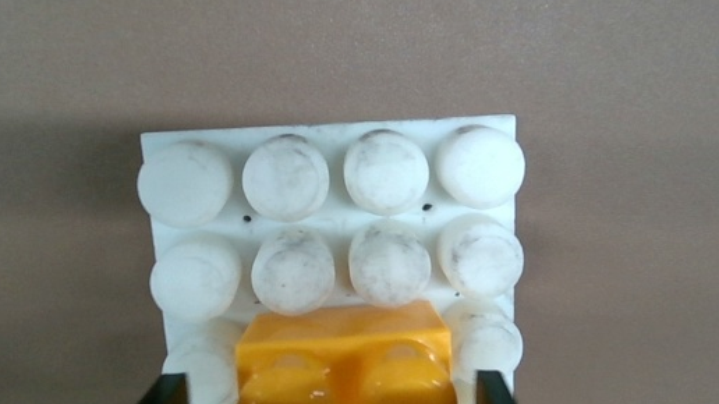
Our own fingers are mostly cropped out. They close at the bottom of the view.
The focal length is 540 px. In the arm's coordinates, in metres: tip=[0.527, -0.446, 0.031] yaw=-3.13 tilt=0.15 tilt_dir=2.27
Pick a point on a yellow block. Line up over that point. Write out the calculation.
Yellow block: at (343, 381)
Where the gripper would land: (334, 387)
Offset right in the image ≈ 0.003 m
Offset up in the image ≈ 0.008 m
Image right, in the arm's axes = (cos(yaw), sin(yaw)) = (cos(-3.13), sin(-3.13)) = (-1.000, -0.012)
Image up, in the arm's axes = (-sin(yaw), cos(yaw)) = (0.012, -1.000)
Move = offset right × image right + offset up × image up = 0.003 × (-1.000, -0.012) + 0.008 × (0.012, -1.000) = (-0.003, -0.008) m
Target = tip + move = (0.527, -0.446) + (-0.003, -0.008) = (0.524, -0.454) m
Distance to move = √((-0.003)² + (-0.008)²) = 0.009 m
Lined up already (within 0.02 m)? 0.009 < 0.02, so yes
